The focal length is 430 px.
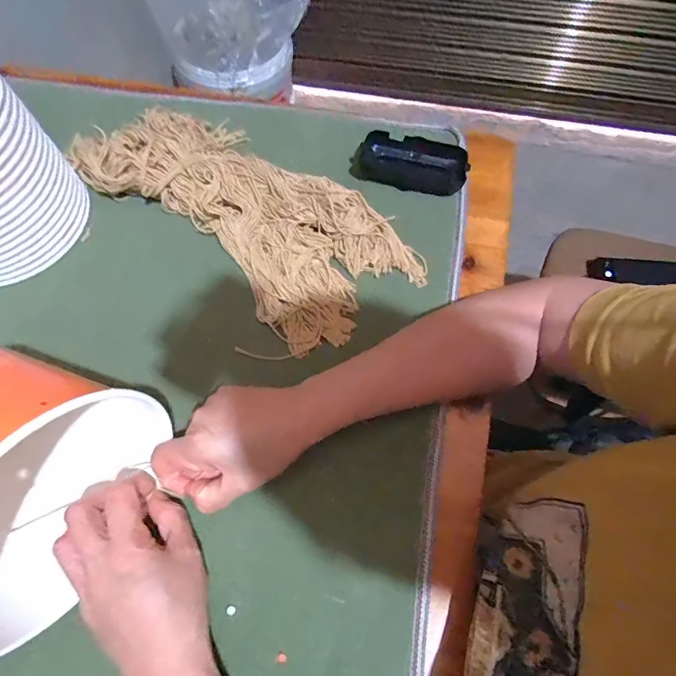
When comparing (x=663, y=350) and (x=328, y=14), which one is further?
(x=328, y=14)

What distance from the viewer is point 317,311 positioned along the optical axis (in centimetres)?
39.5

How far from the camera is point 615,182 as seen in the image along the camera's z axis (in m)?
1.434

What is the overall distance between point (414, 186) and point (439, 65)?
125.5cm

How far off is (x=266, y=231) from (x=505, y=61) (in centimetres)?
136.8

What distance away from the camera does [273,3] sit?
1.093 meters

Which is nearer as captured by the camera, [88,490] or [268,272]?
[88,490]

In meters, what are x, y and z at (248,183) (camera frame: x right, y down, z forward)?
(-0.091, -0.156, 0.434)

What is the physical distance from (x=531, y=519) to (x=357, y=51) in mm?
1574

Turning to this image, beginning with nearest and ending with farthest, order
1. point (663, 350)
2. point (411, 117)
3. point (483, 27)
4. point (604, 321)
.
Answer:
point (663, 350) → point (604, 321) → point (483, 27) → point (411, 117)

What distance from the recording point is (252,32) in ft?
3.487

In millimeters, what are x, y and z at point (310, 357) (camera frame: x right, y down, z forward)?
(-25, 18, 388)

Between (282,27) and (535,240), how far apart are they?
3.041ft

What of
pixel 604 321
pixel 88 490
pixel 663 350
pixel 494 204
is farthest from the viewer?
pixel 494 204

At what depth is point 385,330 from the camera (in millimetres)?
395

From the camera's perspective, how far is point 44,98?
555 millimetres

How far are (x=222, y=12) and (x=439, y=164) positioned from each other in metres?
0.966

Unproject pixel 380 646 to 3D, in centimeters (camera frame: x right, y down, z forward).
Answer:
(2.9, 21.2, 29.5)

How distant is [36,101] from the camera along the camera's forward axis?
55.6 cm

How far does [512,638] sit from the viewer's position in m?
0.256

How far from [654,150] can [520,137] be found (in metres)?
0.438

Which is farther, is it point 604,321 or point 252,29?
point 252,29

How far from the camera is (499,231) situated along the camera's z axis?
44.8cm
